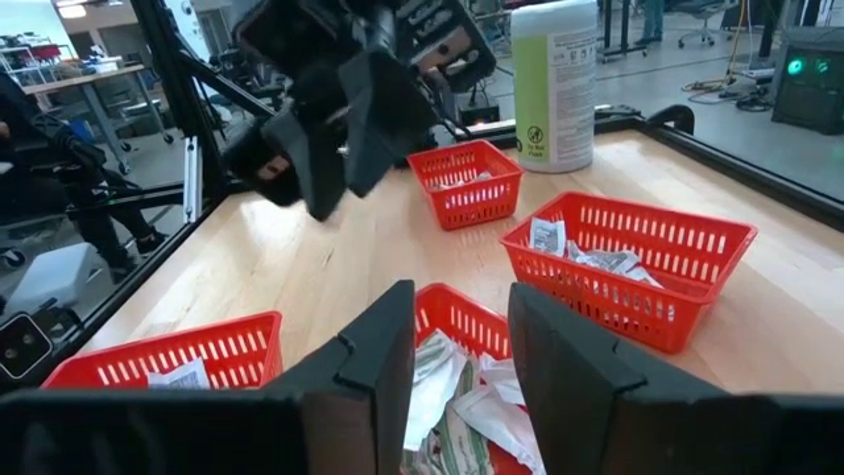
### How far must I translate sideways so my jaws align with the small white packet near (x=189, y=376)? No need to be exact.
168 mm to the left, approximately.

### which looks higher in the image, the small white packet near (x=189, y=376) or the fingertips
The fingertips are higher in the image.

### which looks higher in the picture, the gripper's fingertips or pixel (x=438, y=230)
In the picture, pixel (x=438, y=230) appears higher than the gripper's fingertips.

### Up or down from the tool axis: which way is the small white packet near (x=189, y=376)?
It's down.

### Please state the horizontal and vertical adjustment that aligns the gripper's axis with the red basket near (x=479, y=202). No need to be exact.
The gripper should go 52 mm to the right and 77 mm down.

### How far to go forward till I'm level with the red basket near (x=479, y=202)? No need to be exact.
Around 377 mm to go.

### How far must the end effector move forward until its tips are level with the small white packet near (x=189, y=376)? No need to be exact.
140 mm from the fingertips.

